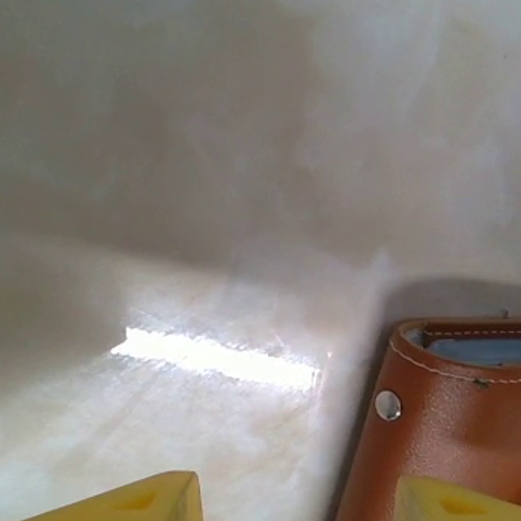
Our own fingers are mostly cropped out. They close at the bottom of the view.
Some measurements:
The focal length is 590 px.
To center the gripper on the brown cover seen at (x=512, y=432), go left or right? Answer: right
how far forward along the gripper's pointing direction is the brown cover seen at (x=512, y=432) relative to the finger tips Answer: 4.1 centimetres
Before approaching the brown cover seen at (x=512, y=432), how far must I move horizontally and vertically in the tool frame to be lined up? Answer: 5.1 centimetres to the right / 2.0 centimetres down
